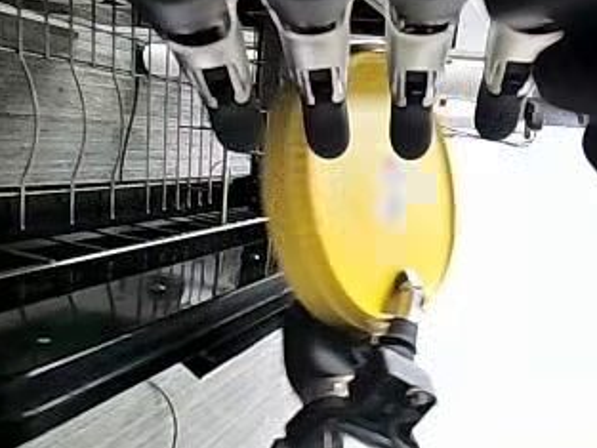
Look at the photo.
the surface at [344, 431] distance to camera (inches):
11
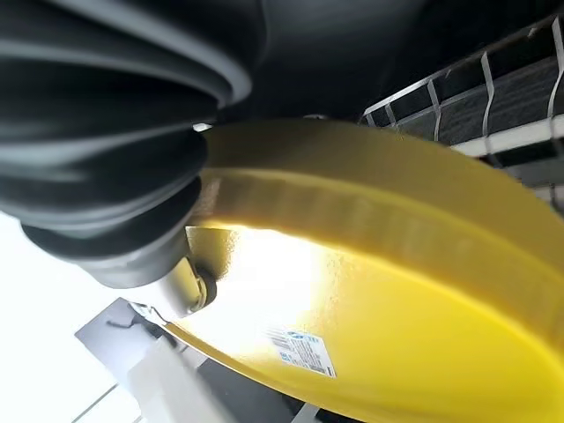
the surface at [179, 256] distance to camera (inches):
3
